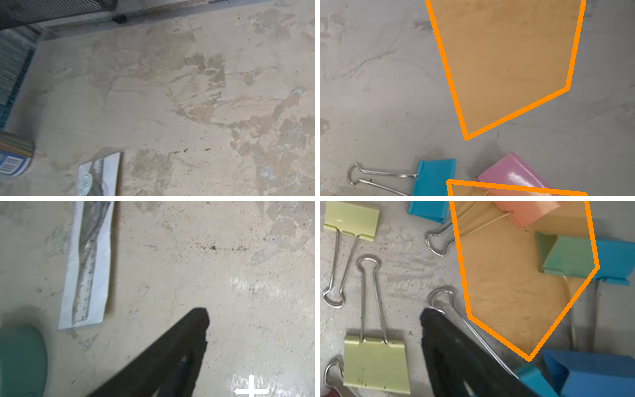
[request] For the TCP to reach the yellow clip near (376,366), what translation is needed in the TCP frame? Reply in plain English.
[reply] Expressed in the hand's own frame, the displacement to the yellow clip near (376,366) is 2.0 inches right, 4.3 inches down and 1.7 inches forward.
